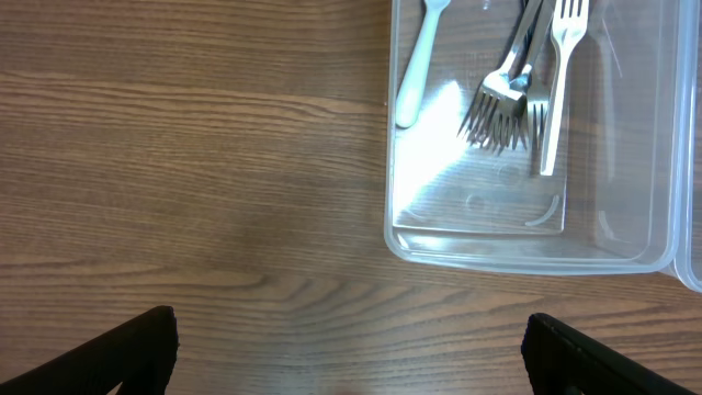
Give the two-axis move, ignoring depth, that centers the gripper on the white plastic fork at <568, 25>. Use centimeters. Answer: right 18.7cm and up 7.3cm
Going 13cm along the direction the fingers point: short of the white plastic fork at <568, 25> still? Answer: yep
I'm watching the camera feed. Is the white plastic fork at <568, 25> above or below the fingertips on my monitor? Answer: above
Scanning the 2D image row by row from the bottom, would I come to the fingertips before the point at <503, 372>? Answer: nope
